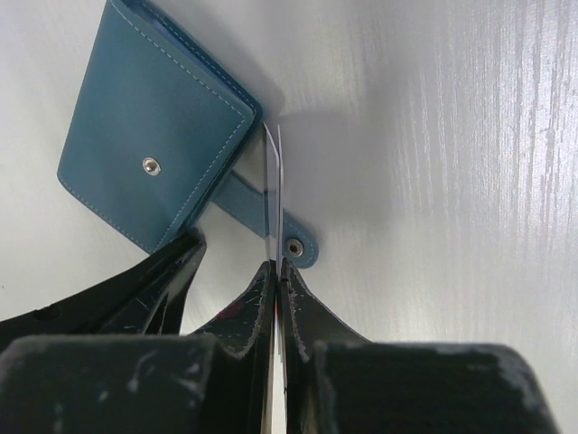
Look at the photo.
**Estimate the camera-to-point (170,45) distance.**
133 mm.

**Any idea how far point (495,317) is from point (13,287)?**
361 mm.

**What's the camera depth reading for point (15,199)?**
241 mm.

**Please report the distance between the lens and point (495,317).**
156 mm.

